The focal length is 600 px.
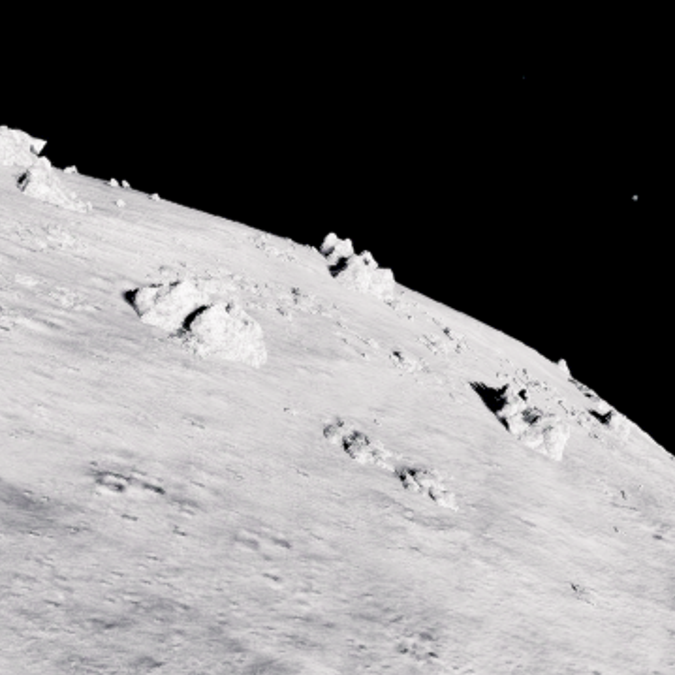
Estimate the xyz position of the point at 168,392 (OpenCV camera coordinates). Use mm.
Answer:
(-6677, 2134, 24915)

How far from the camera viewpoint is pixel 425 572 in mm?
20966

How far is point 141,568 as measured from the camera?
15.1 metres

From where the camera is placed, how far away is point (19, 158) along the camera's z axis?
2017 inches

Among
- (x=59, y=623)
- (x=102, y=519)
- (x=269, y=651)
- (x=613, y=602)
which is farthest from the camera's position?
(x=613, y=602)

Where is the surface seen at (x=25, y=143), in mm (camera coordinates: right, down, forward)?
(-26947, -16953, 53433)

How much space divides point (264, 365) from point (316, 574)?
1572 centimetres

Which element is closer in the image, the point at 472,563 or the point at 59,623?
the point at 59,623

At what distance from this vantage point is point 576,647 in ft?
68.3

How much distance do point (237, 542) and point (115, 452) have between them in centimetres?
489

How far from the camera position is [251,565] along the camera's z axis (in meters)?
17.1

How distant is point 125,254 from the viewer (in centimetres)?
3947

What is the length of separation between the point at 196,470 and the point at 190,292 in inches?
527

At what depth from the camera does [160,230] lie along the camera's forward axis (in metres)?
47.6

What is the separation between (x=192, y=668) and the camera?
1292cm

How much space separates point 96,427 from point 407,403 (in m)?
21.0

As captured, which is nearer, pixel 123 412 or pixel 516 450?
pixel 123 412

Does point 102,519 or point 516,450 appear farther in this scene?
point 516,450

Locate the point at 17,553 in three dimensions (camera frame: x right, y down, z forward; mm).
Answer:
(-6786, 4598, 13822)

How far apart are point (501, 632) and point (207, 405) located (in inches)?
542

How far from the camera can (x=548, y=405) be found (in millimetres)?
57626

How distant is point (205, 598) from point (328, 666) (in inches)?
129

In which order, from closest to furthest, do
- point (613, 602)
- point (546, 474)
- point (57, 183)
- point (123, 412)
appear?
point (123, 412) < point (613, 602) < point (546, 474) < point (57, 183)
